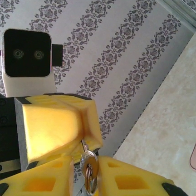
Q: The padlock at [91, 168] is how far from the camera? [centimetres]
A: 8.8 cm.
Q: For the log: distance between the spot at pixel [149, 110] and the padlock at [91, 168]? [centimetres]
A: 57.8 cm.
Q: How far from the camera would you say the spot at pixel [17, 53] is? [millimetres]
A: 155 mm.
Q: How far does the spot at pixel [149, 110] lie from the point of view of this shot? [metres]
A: 0.637 m.
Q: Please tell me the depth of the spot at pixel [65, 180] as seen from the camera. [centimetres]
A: 6.6 cm.
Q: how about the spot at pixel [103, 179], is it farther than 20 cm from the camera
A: No.
